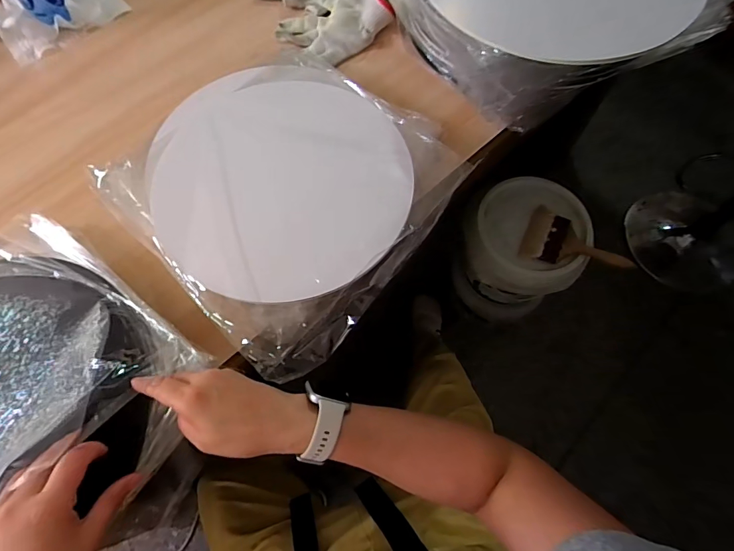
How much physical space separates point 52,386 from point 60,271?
121mm

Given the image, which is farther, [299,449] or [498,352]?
[498,352]

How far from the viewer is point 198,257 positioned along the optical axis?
451mm

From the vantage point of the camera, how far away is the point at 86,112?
0.589 metres

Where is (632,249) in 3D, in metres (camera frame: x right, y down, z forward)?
(0.929, -0.092, 1.431)

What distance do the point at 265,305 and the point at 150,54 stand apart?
0.477 meters

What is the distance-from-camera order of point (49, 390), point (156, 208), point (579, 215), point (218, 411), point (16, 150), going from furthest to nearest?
point (579, 215) → point (16, 150) → point (156, 208) → point (49, 390) → point (218, 411)

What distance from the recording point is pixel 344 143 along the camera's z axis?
50.5 centimetres

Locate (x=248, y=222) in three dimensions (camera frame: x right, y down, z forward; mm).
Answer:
(-134, -60, 462)

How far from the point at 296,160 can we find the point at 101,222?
0.256m

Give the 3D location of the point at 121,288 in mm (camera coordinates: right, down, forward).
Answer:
(-256, 14, 427)

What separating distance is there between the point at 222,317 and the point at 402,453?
0.221 m

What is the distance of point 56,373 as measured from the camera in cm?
37.7

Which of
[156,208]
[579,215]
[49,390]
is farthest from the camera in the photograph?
[579,215]

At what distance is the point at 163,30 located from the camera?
639mm

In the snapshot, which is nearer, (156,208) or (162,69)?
(156,208)

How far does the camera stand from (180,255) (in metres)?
0.453

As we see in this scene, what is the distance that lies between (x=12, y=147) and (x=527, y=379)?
1267 mm

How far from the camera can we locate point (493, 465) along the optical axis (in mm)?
336

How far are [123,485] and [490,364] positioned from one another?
1070 mm

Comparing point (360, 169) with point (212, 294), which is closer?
point (212, 294)

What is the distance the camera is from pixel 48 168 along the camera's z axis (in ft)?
1.815

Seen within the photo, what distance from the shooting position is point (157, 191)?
1.561ft
